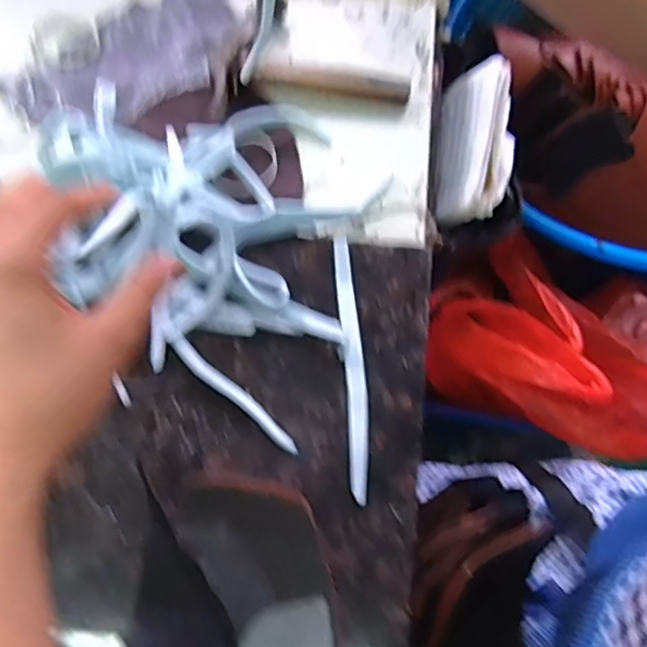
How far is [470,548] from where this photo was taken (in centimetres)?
30.8

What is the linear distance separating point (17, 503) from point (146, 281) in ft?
0.355

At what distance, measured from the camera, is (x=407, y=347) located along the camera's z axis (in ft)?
1.277

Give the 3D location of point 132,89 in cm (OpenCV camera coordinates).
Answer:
(-15.8, -19.4, 48.5)

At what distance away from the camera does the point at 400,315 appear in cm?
39.6

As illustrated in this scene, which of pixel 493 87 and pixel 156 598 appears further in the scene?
pixel 493 87

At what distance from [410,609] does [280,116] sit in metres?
0.365

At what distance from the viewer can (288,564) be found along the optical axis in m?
0.302

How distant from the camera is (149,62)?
0.496 meters

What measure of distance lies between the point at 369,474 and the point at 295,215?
0.185 metres

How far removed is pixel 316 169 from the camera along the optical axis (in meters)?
0.462

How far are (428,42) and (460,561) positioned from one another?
416mm

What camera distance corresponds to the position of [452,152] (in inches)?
19.97

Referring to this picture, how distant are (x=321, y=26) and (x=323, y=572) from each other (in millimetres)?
453

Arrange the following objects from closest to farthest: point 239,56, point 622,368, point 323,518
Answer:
point 323,518, point 239,56, point 622,368

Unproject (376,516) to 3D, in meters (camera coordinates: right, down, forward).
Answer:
(0.032, 0.115, 0.350)

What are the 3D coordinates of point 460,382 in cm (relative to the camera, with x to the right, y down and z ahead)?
(16.4, 7.1, 70.3)

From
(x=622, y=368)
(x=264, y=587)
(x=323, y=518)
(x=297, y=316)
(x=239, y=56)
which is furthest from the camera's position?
(x=622, y=368)

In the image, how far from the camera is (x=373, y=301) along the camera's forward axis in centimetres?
39.8

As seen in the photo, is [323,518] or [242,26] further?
[242,26]

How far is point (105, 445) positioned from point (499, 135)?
0.384m

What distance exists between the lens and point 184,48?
49.8 cm

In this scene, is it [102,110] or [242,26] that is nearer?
[102,110]
